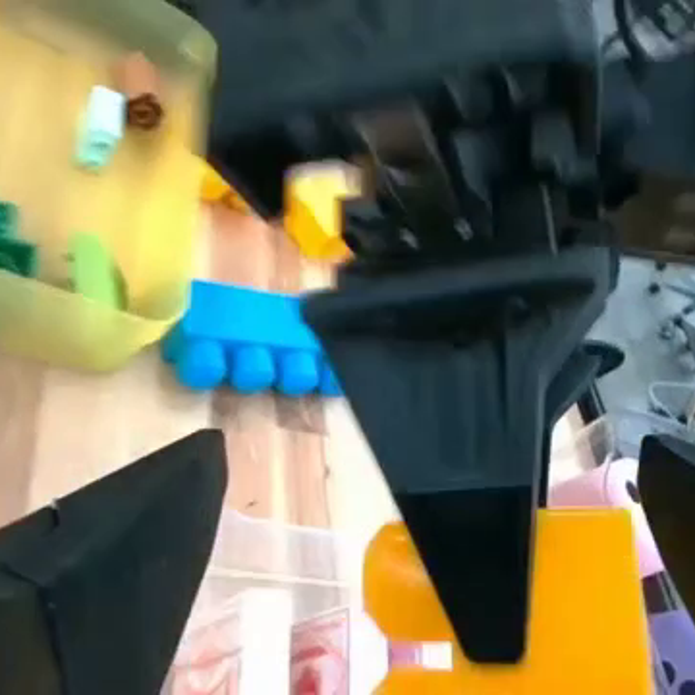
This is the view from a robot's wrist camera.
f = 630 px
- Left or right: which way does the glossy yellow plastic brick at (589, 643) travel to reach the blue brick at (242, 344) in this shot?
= left
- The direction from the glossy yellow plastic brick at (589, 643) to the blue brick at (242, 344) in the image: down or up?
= up
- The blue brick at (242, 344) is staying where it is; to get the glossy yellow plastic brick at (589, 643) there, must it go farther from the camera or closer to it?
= farther
